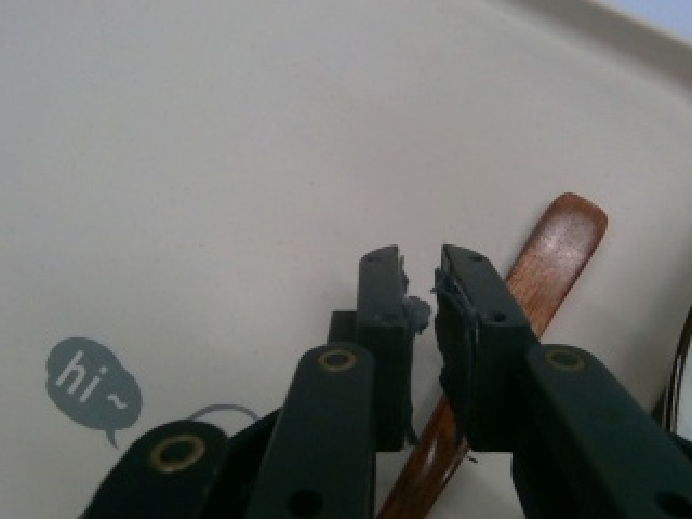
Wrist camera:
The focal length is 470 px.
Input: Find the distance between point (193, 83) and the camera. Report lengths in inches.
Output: 6.5
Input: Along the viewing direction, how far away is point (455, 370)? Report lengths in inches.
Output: 3.2
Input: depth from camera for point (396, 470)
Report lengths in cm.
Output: 11.3
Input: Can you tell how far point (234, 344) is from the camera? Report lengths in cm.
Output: 13.0
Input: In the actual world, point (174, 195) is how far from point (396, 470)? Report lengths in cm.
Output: 10.3
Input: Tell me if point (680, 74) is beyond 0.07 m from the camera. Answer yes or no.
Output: Yes
